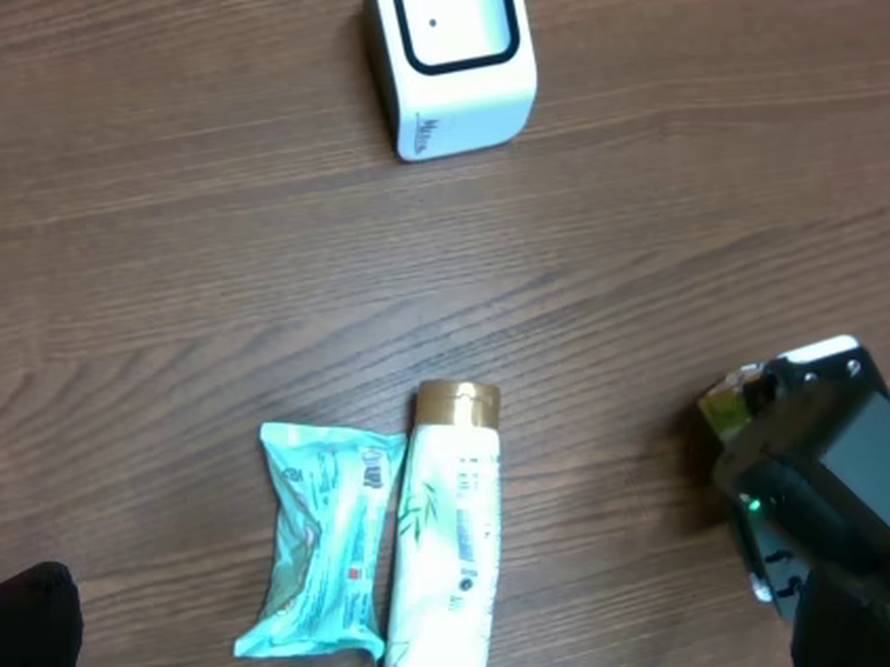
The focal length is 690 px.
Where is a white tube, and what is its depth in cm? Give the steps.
Pixel: (449, 537)
Edges: (397, 557), (497, 567)
Apparent span = √((497 − 397)² + (567 − 557)²) = 100 px
True span ≈ 5.5 cm
Distance from the camera = focal length × true span ÷ apparent span = 690 × 5.5 ÷ 100 = 38.0 cm
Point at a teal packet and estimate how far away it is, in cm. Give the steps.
Pixel: (331, 463)
Edges: (308, 654), (332, 428)
Apparent span = √((332 − 308)² + (654 − 428)²) = 227 px
True span ≈ 12.1 cm
Distance from the camera = focal length × true span ÷ apparent span = 690 × 12.1 ÷ 227 = 36.8 cm
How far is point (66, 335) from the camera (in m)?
0.402
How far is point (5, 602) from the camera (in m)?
0.080
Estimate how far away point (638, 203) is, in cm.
47.5
